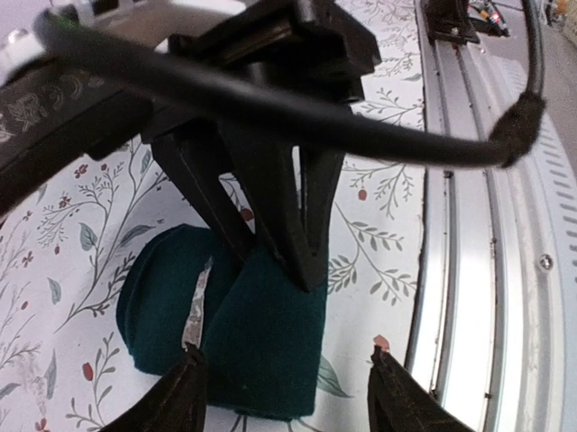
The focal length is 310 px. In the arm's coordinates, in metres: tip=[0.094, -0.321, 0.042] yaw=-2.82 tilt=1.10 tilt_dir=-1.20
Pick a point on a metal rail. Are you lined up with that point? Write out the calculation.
Metal rail: at (478, 270)
Going straight down, the gripper lands at: (291, 372)
Error right in the picture ≈ 0.099 m
Error up in the picture ≈ 0.044 m
Picture right, in the arm's axes = (cos(yaw), sin(yaw)) = (cos(-2.82), sin(-2.82)) = (-0.949, -0.316)
Picture up, in the arm's axes = (-sin(yaw), cos(yaw)) = (0.316, -0.949)
Move = error right · picture right + error up · picture up = 0.099 · (-0.949, -0.316) + 0.044 · (0.316, -0.949) = (-0.080, -0.073) m
Target = tip + move = (0.094, -0.321) + (-0.080, -0.073) = (0.014, -0.394) m
Length of the move = √((-0.080)² + (-0.073)²) = 0.108 m
Lined up (within 0.02 m)? 0.108 ≥ 0.02, so no
